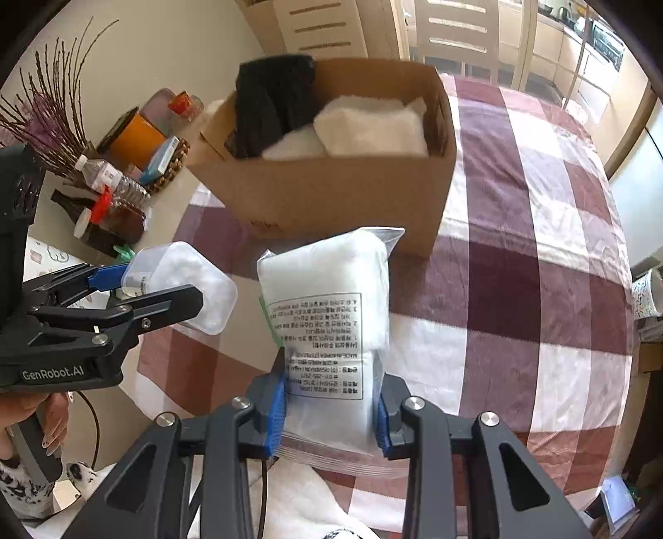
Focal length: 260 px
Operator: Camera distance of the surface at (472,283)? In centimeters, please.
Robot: around 25.3 centimeters
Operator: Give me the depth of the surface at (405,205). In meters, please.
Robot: around 0.181 meters
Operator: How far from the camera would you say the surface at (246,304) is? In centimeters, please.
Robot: around 31.9 centimeters
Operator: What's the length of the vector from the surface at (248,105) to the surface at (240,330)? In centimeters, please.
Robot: around 27.3 centimeters
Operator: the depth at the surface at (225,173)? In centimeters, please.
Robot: around 18.7 centimeters
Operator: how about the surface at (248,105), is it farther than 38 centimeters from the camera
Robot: no
